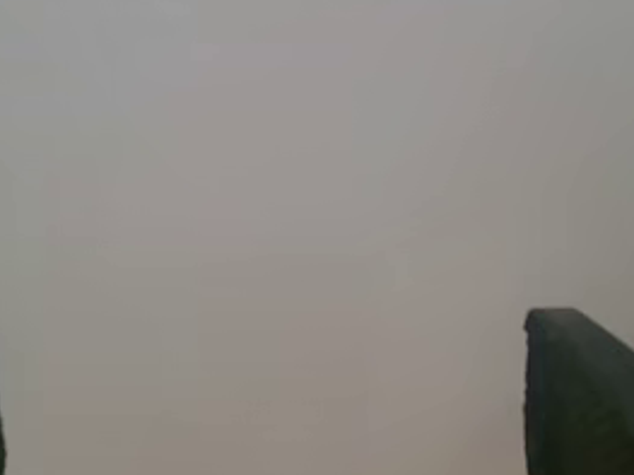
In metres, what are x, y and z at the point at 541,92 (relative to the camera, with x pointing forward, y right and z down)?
(0.380, 0.093, -0.060)

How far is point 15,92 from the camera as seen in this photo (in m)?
0.366

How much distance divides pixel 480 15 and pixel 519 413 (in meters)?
0.264

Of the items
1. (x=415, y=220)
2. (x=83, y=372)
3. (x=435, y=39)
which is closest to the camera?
(x=435, y=39)

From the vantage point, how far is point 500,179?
0.412 m

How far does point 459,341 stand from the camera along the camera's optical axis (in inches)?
19.16

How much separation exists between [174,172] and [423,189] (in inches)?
4.24

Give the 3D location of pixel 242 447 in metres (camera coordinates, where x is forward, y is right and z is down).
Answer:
(0.538, -0.041, 0.116)

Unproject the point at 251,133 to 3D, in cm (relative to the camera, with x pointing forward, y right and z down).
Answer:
(38.7, -2.6, -4.3)

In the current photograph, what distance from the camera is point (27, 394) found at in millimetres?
494

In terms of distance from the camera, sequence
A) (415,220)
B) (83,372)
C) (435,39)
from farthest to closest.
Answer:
(83,372) → (415,220) → (435,39)

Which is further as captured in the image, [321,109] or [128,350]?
[128,350]

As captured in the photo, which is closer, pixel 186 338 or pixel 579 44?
pixel 579 44

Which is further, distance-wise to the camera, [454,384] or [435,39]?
[454,384]

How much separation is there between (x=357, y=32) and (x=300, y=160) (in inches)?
2.62

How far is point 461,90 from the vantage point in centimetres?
37.7

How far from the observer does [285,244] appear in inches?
16.97

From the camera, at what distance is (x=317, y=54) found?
361 mm

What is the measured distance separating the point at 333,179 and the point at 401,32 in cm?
7.8

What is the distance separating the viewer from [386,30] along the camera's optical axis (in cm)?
35.4

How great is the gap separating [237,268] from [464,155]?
0.118m

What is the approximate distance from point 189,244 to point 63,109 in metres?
0.088

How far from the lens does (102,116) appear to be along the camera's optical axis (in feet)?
1.236
